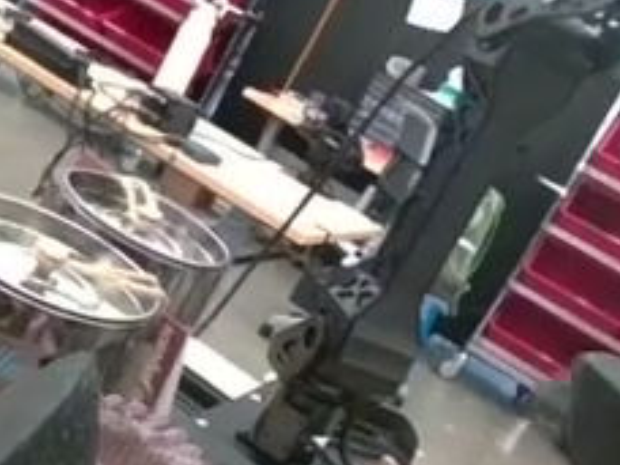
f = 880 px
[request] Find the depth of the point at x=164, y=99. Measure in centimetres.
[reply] 221.0 cm
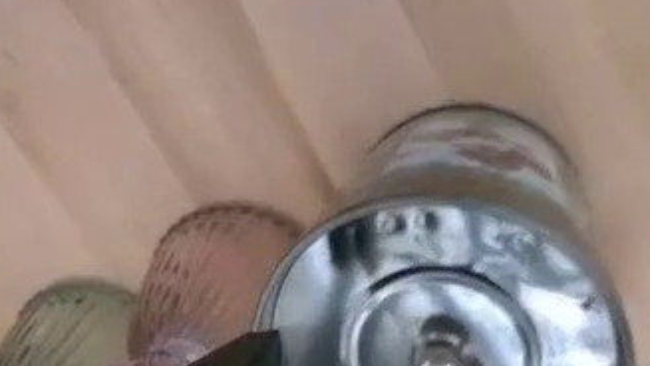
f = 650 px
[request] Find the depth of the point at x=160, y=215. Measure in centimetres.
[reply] 23.0 cm
